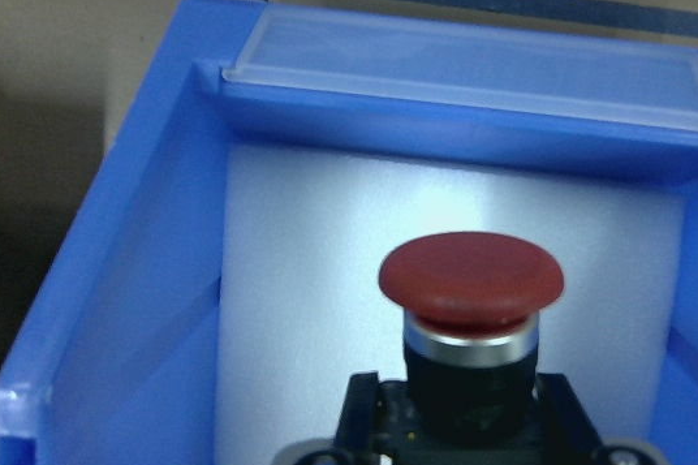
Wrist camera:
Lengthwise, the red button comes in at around 4 cm.
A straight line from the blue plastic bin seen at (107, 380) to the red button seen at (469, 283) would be 10 cm long.
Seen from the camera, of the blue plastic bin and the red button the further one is the blue plastic bin.
